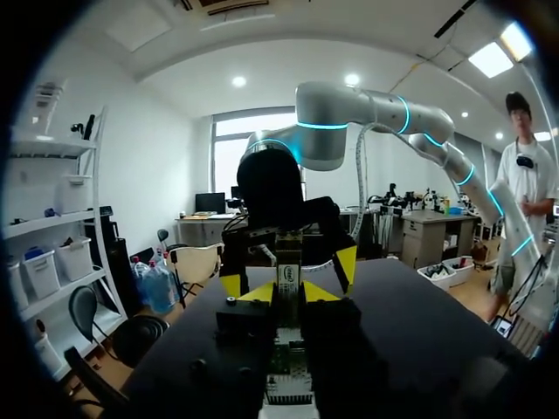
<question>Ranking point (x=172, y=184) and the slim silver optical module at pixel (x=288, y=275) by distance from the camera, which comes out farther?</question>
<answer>Point (x=172, y=184).</answer>
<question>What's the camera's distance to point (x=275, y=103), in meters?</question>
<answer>About 2.712 m.</answer>
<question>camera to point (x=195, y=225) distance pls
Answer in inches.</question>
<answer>About 112.3 in.</answer>
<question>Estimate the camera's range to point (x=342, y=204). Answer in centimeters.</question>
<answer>About 292.9 cm.</answer>
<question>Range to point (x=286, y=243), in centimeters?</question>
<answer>About 12.0 cm.</answer>
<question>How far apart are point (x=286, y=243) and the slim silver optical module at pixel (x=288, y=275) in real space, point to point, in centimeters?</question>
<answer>About 2.2 cm.</answer>
